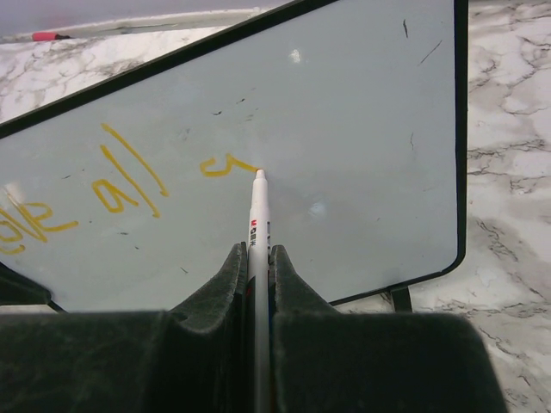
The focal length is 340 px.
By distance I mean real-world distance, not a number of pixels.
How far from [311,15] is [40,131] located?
13.4cm

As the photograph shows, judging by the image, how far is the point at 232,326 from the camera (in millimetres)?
75

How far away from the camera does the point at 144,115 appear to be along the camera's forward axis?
0.157 metres

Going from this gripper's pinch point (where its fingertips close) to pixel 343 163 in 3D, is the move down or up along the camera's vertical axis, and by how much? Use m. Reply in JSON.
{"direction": "up", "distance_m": 0.044}

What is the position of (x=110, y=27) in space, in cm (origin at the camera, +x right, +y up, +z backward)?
(-29.8, 32.3, -59.2)

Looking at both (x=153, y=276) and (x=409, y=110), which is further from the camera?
(x=153, y=276)

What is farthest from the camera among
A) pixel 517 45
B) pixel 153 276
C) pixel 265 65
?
pixel 517 45

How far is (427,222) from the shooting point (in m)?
0.210

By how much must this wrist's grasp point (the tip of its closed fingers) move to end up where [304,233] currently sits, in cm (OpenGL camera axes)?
(2.2, 0.4, -6.3)

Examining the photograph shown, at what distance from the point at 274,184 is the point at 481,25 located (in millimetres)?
351

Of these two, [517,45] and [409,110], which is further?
[517,45]

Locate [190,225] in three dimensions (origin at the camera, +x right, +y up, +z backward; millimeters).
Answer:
(-52, -10, -202)

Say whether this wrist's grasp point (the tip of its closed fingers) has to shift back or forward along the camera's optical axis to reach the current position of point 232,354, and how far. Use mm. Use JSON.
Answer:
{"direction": "back", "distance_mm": 72}

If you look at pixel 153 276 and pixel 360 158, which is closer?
pixel 360 158

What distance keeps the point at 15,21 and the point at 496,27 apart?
831 mm

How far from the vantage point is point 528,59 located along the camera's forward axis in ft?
1.103

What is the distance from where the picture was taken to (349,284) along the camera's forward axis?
0.814 feet

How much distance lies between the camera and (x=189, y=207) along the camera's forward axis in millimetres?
193

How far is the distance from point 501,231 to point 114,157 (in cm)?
29.1

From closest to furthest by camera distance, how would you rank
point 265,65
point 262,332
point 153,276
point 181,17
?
1. point 262,332
2. point 265,65
3. point 153,276
4. point 181,17

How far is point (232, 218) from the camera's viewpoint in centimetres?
20.1

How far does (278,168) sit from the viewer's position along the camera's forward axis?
0.591 ft

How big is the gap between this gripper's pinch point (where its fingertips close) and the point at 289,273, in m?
0.040

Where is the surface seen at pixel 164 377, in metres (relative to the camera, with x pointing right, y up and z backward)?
(-0.014, -0.021, -0.041)

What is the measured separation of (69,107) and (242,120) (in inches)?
3.11

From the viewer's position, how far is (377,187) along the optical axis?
0.628ft

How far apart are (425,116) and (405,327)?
15.7 cm
